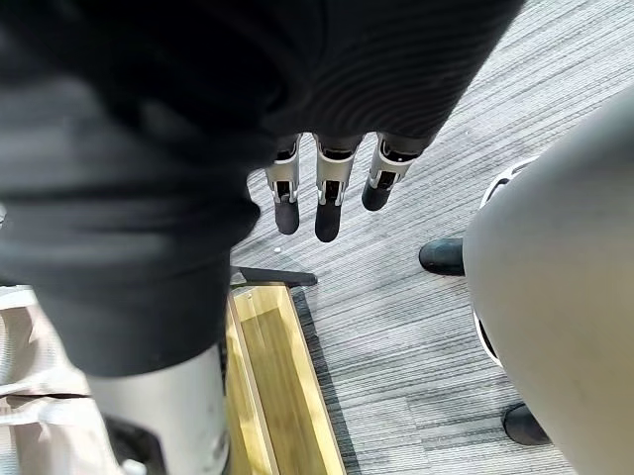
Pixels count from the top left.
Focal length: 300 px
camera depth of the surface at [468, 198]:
53.8 cm
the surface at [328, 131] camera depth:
8.6 cm
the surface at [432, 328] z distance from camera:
54.8 cm
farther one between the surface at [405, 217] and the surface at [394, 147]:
the surface at [405, 217]
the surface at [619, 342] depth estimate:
10.6 cm
